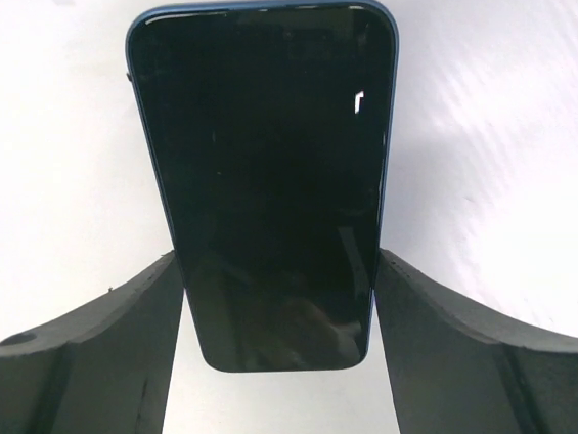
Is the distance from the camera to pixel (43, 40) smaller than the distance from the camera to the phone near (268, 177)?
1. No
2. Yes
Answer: 1
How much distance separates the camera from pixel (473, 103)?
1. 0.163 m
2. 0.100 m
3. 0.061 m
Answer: 1
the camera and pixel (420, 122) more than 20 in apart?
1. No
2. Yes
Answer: 1
